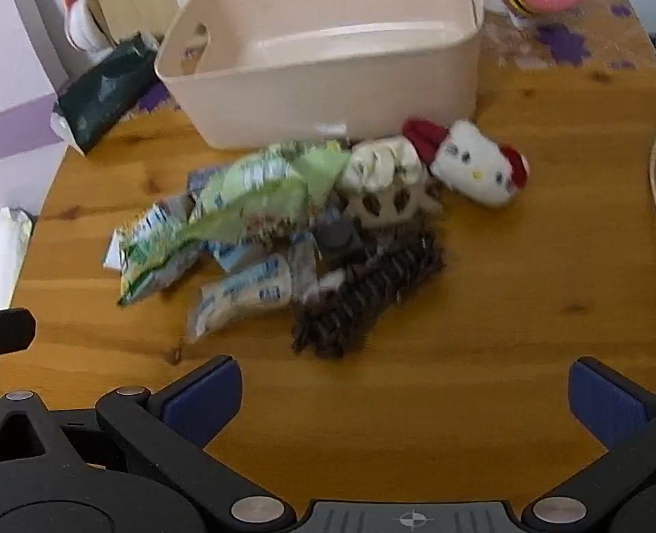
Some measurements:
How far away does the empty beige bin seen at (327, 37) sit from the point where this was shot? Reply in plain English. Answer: Roughly 56.4 cm from the viewpoint.
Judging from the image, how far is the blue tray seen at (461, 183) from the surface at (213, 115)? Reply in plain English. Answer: I can't spot any blue tray.
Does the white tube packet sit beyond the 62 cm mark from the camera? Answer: Nope
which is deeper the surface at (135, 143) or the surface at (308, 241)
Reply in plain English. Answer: The surface at (135, 143) sits farther back.
